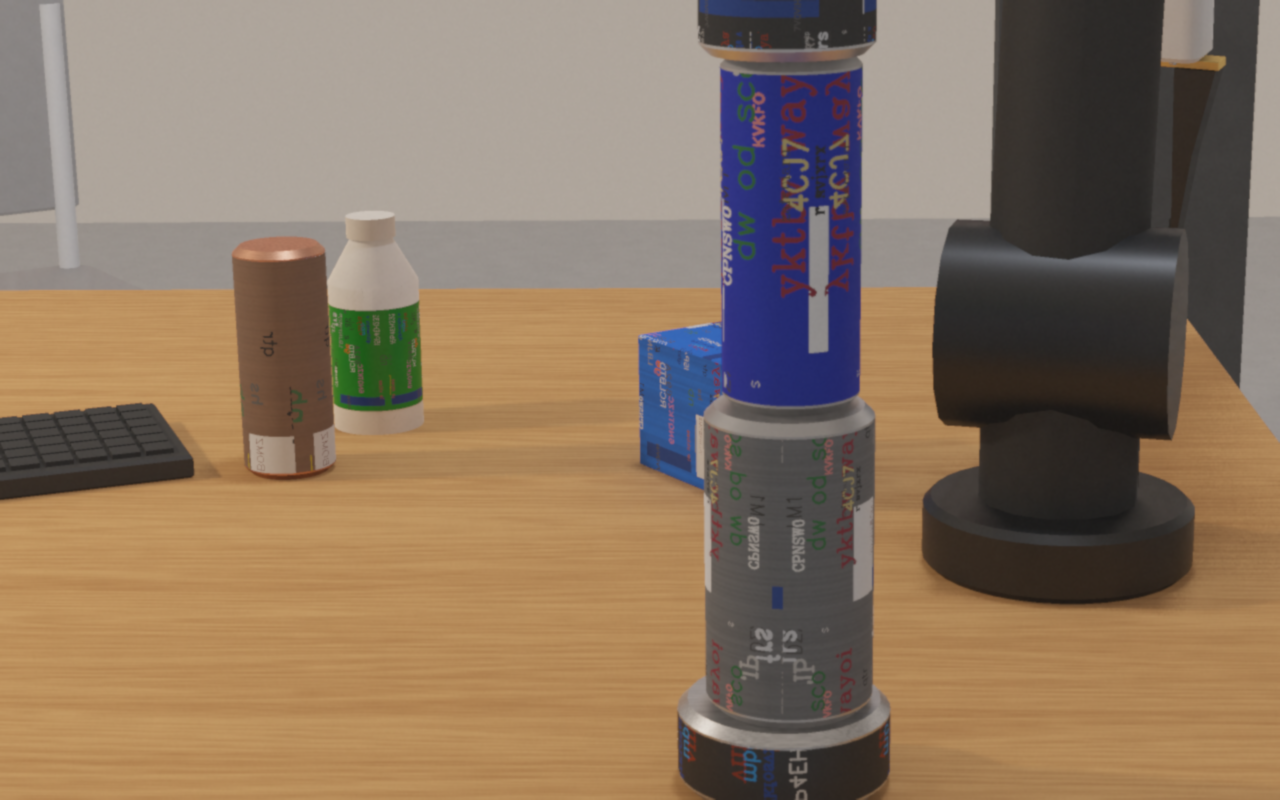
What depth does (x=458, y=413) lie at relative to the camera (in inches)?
59.18

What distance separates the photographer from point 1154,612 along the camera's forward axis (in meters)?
1.13

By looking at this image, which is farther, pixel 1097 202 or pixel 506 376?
pixel 506 376

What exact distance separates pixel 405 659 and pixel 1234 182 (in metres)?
1.88

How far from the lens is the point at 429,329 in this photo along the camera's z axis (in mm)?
1729

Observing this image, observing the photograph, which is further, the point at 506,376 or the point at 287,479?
the point at 506,376

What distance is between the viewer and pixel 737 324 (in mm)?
891

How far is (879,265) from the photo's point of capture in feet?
17.87

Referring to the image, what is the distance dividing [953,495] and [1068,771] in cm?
26.6

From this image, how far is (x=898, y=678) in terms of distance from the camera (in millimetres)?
1057

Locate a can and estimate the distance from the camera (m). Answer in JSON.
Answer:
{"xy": [789, 563], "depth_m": 0.894}

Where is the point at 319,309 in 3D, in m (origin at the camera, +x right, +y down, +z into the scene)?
(-0.183, -0.052, 1.352)

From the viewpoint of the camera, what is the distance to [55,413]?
145.3cm

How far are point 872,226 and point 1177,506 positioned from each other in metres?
4.76

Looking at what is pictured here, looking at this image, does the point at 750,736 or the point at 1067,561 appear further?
the point at 1067,561

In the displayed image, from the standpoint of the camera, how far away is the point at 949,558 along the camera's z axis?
3.845 feet

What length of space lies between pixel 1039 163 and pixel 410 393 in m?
0.48

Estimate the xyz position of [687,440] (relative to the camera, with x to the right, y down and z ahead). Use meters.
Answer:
(0.027, 0.023, 1.340)
